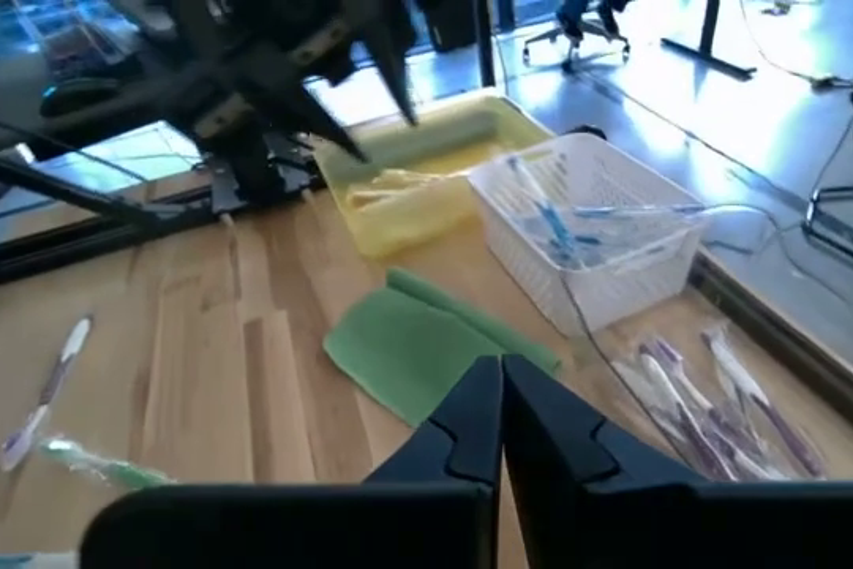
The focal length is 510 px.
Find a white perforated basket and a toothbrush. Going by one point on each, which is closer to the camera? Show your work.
White perforated basket: pixel (591, 176), depth ≈ 54.7 cm
Toothbrush: pixel (18, 443), depth ≈ 42.1 cm
Compare the depths: 42.1 < 54.7
Closer to the camera: toothbrush
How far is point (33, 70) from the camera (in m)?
1.042
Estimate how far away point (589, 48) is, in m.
3.309
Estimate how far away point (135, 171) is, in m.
0.779
